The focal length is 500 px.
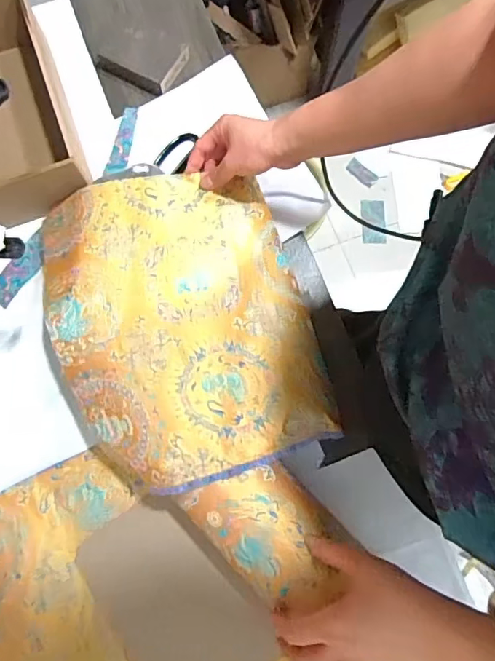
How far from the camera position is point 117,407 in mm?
501

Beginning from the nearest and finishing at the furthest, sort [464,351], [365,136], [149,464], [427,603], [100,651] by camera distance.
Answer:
[464,351] < [427,603] < [365,136] < [149,464] < [100,651]

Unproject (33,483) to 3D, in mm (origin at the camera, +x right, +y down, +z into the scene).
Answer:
(-232, 164, 560)

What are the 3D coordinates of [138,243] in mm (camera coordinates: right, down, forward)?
(-118, -96, 540)

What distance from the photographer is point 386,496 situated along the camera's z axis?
0.558 meters

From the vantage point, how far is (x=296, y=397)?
1.758 feet

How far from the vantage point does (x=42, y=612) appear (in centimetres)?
53.1

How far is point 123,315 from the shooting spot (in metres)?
0.522

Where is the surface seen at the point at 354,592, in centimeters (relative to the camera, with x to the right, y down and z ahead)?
(8.3, 20.1, 40.7)

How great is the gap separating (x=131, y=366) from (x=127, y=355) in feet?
0.041

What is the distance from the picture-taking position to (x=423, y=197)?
131.3 centimetres

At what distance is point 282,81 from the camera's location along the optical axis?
1333mm

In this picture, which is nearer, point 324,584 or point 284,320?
point 324,584

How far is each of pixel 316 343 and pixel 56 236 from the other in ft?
1.045

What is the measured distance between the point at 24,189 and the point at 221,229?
222mm

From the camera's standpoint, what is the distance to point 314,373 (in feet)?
1.823

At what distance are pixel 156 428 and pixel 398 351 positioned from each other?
0.247m

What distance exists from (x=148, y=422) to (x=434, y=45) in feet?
1.327

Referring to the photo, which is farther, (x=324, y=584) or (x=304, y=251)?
(x=304, y=251)

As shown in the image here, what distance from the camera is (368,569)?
0.418 metres

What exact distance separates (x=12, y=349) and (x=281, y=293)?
31.7cm

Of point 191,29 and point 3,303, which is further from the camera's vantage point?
point 191,29

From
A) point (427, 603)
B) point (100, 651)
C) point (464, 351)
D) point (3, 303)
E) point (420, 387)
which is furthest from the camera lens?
point (3, 303)
